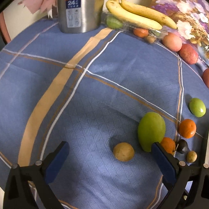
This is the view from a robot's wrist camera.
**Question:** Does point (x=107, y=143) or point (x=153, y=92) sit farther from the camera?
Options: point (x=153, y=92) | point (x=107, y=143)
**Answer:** point (x=153, y=92)

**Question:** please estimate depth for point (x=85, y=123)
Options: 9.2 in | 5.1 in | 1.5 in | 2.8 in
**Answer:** 5.1 in

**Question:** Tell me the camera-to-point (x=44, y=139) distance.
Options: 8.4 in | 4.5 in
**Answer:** 4.5 in

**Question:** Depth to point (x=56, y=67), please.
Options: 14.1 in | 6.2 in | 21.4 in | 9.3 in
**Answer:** 6.2 in

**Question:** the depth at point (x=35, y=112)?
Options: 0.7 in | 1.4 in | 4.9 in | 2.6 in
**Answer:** 4.9 in

